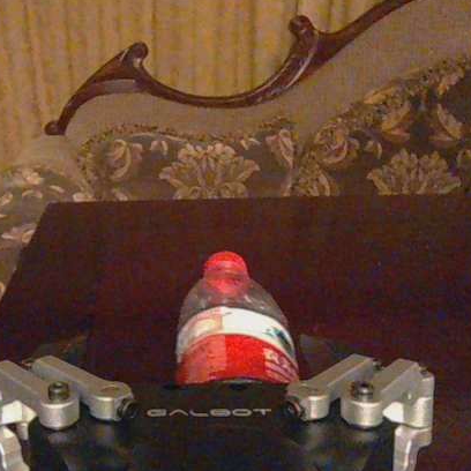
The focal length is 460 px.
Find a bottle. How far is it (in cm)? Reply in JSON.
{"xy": [232, 326], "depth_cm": 24.1}
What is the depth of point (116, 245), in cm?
45.0
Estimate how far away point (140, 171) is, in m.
1.405
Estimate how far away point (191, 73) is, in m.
2.106
